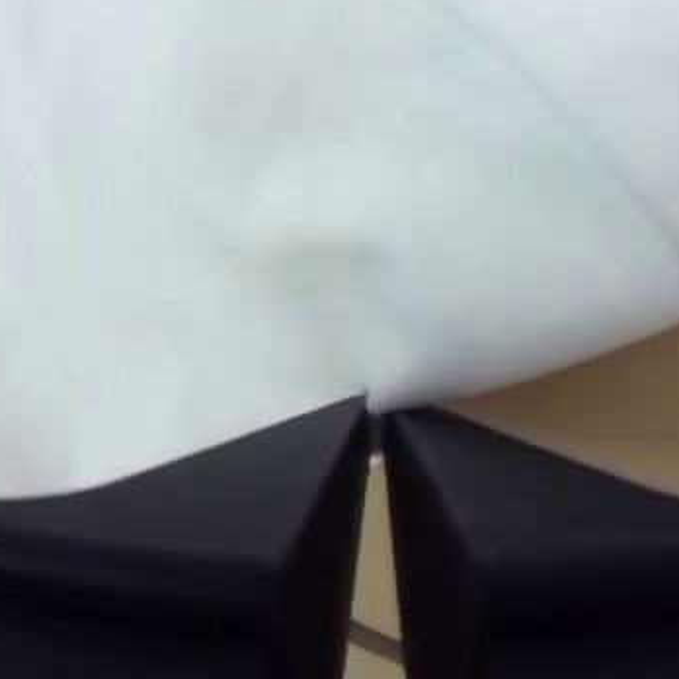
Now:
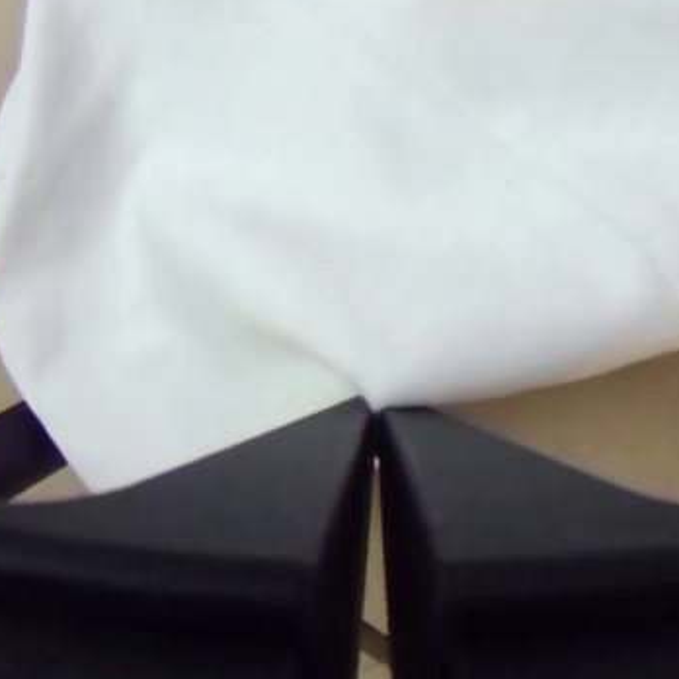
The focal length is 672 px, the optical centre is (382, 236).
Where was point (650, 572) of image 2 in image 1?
on the gripper
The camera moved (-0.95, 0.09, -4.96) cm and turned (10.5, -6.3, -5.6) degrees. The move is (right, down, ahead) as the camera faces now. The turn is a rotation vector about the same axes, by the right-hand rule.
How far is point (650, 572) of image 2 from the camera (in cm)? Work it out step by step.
In image 1: it moves with the camera, so can't triangulate
Depth ~ 3.5 cm
